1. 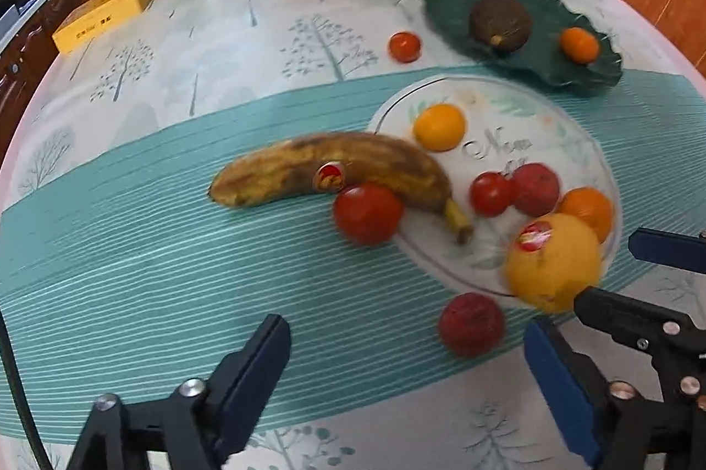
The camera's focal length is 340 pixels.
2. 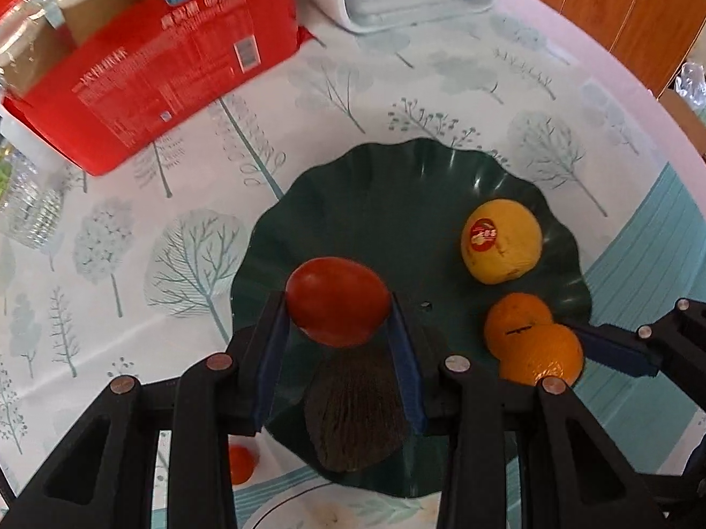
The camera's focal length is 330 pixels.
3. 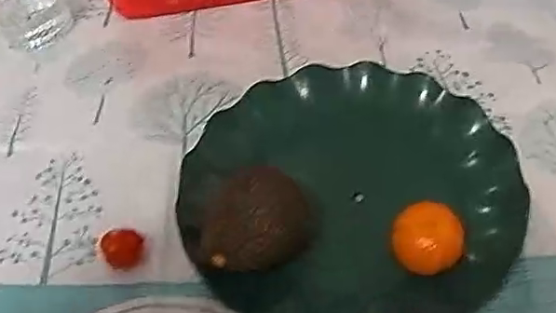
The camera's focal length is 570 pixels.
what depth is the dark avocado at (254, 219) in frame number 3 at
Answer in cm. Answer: 33.2 centimeters.
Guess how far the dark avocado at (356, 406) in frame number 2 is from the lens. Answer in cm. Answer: 13.8 centimeters.
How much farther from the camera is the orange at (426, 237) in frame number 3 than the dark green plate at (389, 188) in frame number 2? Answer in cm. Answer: 8.5 centimeters.
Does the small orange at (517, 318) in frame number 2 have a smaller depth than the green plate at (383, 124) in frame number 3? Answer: Yes.
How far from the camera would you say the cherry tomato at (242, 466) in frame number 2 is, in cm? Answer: 15.7 centimeters.
